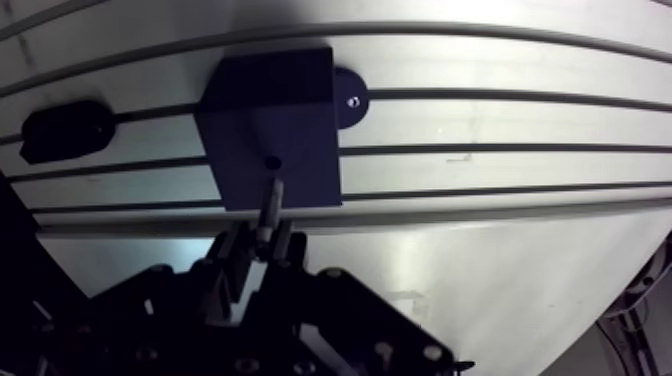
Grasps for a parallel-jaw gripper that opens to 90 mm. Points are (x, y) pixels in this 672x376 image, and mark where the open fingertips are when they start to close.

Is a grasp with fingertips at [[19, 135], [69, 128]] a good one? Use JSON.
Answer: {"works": false, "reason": "slips"}

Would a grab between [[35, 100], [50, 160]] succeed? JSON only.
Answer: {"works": true}

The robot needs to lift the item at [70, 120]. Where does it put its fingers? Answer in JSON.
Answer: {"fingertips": [[39, 100], [72, 164]]}

